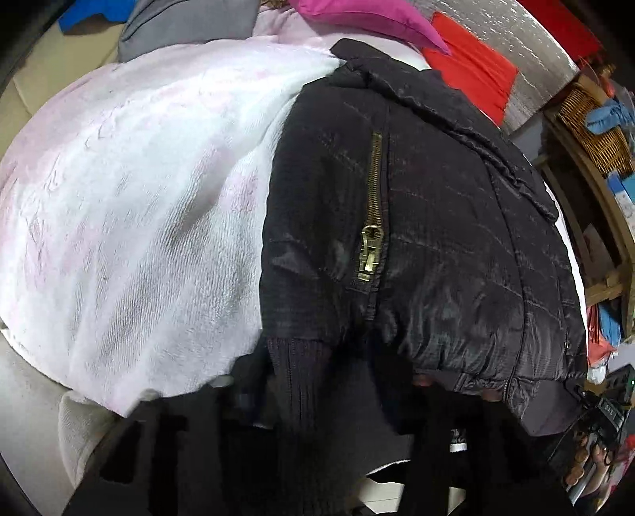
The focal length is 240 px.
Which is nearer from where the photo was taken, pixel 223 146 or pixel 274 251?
pixel 274 251

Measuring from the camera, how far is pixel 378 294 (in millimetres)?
121

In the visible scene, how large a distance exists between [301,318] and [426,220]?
109 millimetres

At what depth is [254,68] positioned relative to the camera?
0.662 feet

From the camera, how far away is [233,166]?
14.6cm

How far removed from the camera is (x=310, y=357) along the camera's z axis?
0.090 meters

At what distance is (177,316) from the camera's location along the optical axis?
11.0 cm

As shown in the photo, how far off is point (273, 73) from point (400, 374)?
0.979 ft

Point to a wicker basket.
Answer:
[610,149]

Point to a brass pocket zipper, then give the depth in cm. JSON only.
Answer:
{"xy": [371, 237], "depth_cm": 13.1}

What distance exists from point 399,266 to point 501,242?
139mm

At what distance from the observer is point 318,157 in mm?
146

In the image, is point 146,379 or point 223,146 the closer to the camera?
point 146,379

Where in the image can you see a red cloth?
[472,67]

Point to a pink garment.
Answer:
(357, 15)

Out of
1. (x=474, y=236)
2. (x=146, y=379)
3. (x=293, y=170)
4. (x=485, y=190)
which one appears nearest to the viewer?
(x=146, y=379)

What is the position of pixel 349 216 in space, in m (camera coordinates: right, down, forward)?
(0.018, -0.031, 0.132)

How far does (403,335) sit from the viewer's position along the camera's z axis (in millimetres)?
120

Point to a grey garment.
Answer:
(186, 24)

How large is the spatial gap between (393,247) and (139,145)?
7.90 inches

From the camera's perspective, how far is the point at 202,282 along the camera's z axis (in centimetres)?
11.9

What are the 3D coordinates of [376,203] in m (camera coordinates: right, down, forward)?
(0.036, -0.042, 0.142)

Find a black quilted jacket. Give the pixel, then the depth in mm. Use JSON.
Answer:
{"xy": [429, 222], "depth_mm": 150}
